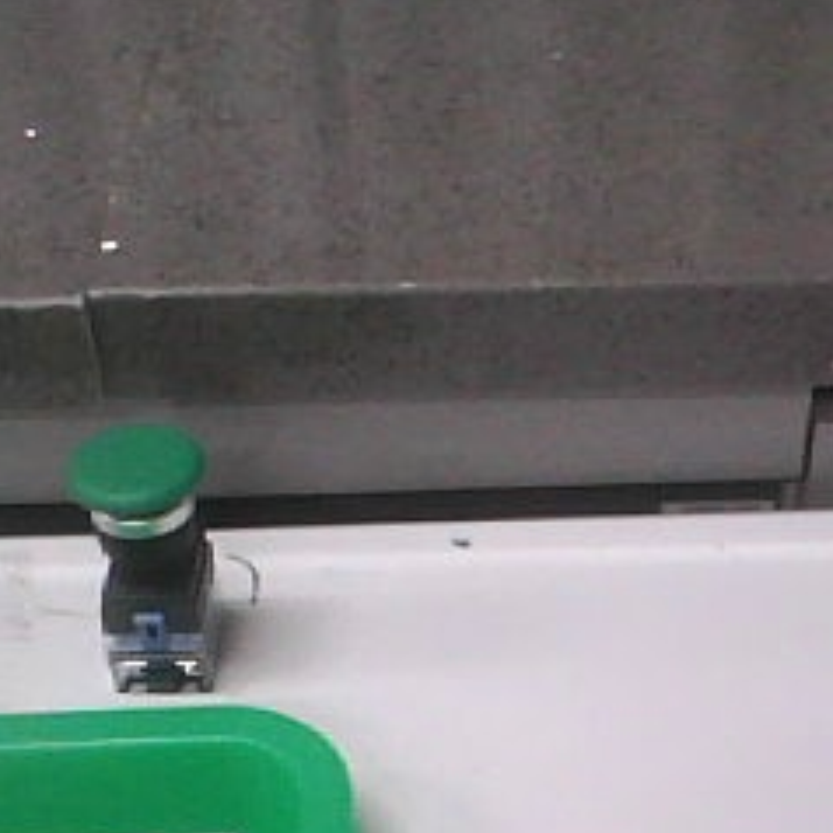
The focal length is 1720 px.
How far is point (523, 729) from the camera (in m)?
0.503
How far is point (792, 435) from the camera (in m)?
0.572
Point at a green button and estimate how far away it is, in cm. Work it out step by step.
Pixel: (131, 470)
Edges: (70, 480), (206, 464)
Apparent size = √((206 - 70)² + (480 - 464)²) = 137 px
Physical size ≈ 3.7 cm
Depth = focal length × physical size / apparent size = 1720 × 3.7 / 137 = 46.5 cm
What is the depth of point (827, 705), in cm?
50.9
